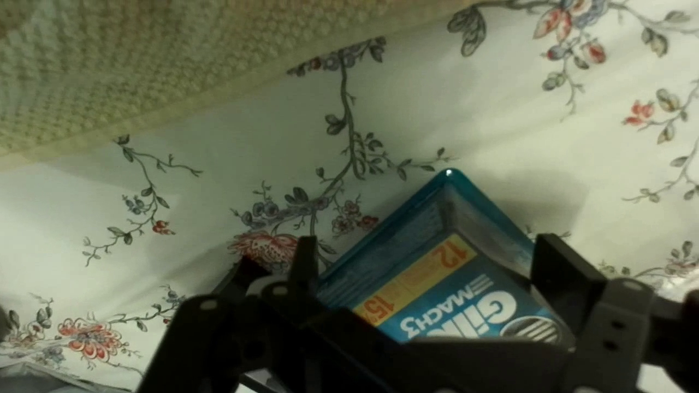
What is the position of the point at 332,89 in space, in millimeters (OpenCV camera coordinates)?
(-8, -43, 154)

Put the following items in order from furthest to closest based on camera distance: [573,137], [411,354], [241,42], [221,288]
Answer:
[221,288]
[573,137]
[241,42]
[411,354]

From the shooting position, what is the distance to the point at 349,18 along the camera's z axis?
134 millimetres

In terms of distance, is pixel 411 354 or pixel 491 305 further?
pixel 491 305

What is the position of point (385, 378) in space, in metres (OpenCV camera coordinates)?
(0.006, 0.034, 0.076)

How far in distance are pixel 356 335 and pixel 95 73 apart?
118mm

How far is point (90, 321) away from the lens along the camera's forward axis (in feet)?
0.724

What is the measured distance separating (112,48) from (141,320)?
0.155 meters

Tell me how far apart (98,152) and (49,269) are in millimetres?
80

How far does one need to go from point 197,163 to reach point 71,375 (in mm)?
178

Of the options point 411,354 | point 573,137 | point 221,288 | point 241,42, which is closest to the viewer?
point 411,354

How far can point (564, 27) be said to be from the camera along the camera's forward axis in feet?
0.459

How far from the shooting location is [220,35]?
0.127 metres

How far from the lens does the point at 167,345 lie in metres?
0.090

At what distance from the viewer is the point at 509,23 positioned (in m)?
0.140

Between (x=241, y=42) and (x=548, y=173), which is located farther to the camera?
(x=548, y=173)

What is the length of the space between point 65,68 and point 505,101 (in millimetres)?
150

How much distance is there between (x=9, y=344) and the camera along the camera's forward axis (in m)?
0.228

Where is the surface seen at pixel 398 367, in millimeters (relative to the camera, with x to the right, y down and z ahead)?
(9, 32, 77)

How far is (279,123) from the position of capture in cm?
16.2

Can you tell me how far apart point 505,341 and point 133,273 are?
0.182 metres

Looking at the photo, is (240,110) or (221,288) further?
(221,288)

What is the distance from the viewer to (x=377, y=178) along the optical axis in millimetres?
172
